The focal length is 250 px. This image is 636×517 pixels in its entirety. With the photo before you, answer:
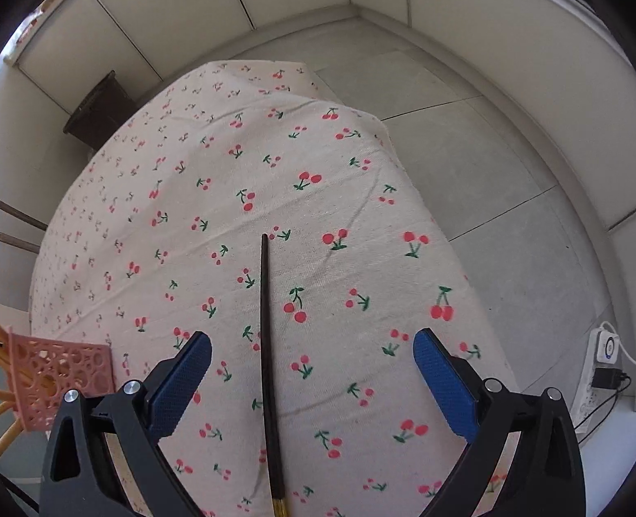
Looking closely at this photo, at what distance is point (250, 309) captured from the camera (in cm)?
13.4

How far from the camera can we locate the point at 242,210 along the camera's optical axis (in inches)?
6.07

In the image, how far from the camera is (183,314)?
14.2cm

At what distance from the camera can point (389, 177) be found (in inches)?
5.62

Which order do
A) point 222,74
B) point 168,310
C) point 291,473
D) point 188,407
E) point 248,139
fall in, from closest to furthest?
point 291,473, point 188,407, point 168,310, point 248,139, point 222,74

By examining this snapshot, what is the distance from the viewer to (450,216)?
0.387m

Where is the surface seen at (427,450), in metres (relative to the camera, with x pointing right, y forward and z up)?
(0.057, 0.092, -0.097)

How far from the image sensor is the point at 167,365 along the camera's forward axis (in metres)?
0.076

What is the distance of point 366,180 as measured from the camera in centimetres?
14.3

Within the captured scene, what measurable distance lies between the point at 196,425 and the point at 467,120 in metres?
0.675

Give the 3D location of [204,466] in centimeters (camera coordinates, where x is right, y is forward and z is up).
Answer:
(-7.2, 10.8, -13.4)

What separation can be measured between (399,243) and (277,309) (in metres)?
0.073

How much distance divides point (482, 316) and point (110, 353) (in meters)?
0.271

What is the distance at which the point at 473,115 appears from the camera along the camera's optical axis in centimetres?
43.8

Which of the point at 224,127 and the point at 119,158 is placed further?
the point at 119,158

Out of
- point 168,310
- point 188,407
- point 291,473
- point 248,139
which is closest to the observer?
point 291,473

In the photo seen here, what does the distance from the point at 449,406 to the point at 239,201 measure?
16.0 centimetres

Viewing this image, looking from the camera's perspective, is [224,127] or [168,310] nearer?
[168,310]

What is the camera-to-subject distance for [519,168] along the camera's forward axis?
0.381 m

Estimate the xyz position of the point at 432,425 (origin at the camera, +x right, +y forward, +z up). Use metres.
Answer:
(0.058, 0.096, -0.083)

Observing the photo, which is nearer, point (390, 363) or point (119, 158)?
point (390, 363)

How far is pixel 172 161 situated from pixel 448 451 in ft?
0.913
